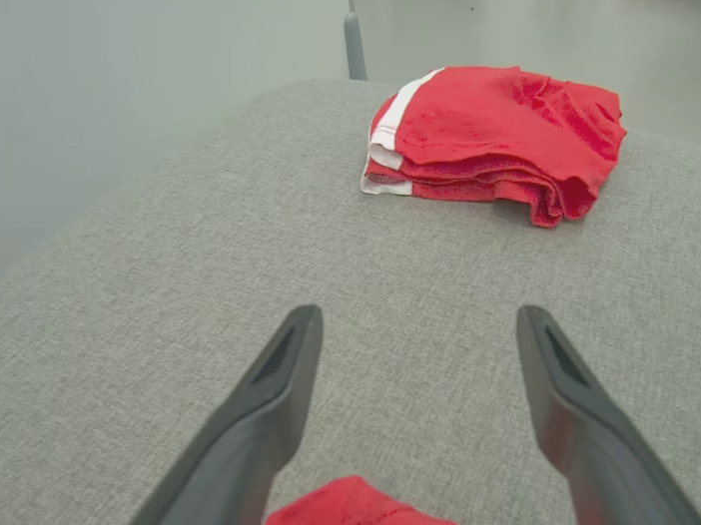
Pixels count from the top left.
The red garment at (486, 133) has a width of 16 cm.
